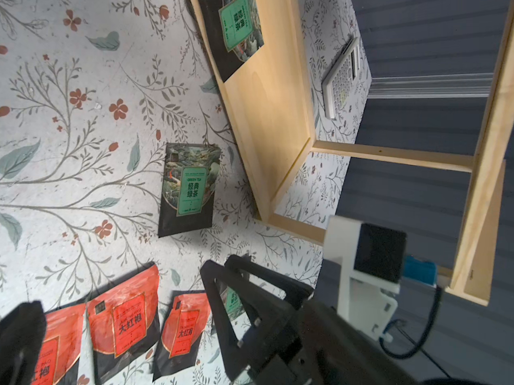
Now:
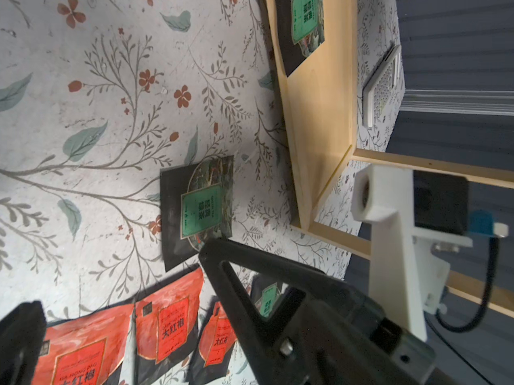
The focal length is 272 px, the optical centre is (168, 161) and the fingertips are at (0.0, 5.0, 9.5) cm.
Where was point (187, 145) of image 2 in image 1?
[129, 153]
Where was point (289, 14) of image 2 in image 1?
[218, 25]
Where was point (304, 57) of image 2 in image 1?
[241, 62]
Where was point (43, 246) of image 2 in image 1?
out of view
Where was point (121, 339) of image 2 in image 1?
[76, 337]
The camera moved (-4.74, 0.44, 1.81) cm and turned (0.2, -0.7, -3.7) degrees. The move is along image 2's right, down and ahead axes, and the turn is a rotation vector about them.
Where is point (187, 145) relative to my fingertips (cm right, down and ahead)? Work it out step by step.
Same point in image 1: (129, 153)
Lens distortion: small
Corrected for the turn = (129, 153) rotated by (-0.2, 0.7, 3.7) degrees = (133, 152)
Shift in x = 133 - 187 = -54 px
Pixels from centre = 133 - 168 = -35 px
Depth = (focal length * move right - pixels from centre * move ahead) / shift = (272 * (-4.74) - (-35) * 1.81) / (-54) = (-1289.28 - (-63.35)) / (-54) = -1225.93 / (-54) = 22.7 cm
Right of the camera = (x - centre x) * depth / focal length = (187 - 168) * 22.7 / 272 = 1.6 cm
Down from the camera = (y - centre y) * depth / focal length = (145 - 161) * 22.7 / 272 = -1.3 cm
Offset = (right, down, depth) - fingertips = (1.6, -1.3, 22.7) - (0.0, 5.0, 9.5) = (1.6, -6.3, 13.2) cm
Would closing now pinch that exact spot? no
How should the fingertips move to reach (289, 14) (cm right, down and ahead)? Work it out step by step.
Same point in image 1: (218, 25)
Lens distortion: small
Corrected for the turn = (218, 25) rotated by (-0.2, 0.7, 3.7) degrees = (230, 29)
Shift in x = 230 - 289 = -59 px
Pixels from centre = 230 - 168 = 62 px
Depth = (focal length * move right - pixels from centre * move ahead) / shift = (272 * (-4.74) - 62 * 1.81) / (-59) = (-1289.28 - 112.22) / (-59) = -1401.5 / (-59) = 23.8 cm
Right of the camera: about 10.6 cm
Down from the camera: about -12.1 cm
Offset = (right, down, depth) - fingertips = (10.6, -12.1, 23.8) - (0.0, 5.0, 9.5) = (10.6, -17.1, 14.3) cm
Would closing now pinch that exact spot? no
